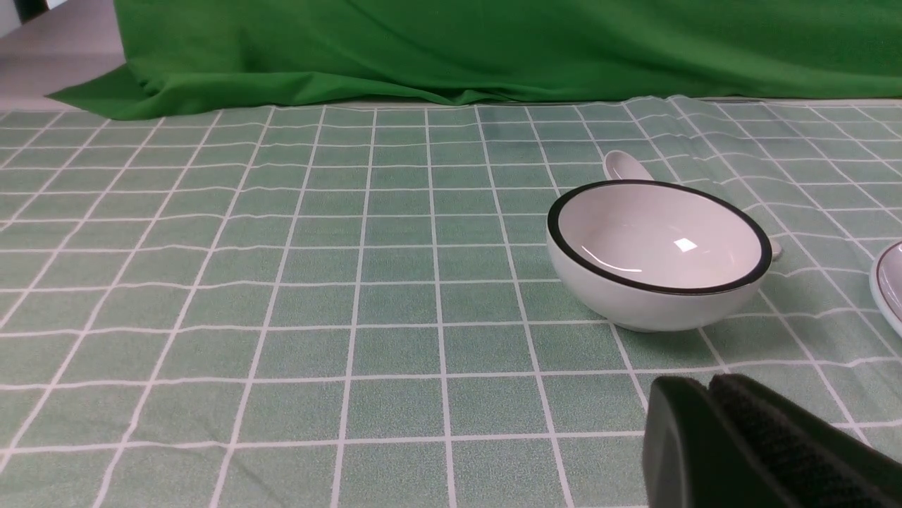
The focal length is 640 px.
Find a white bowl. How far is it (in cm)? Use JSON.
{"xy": [659, 252], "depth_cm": 36.5}
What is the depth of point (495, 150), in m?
0.533
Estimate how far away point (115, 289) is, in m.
0.369
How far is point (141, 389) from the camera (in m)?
0.306
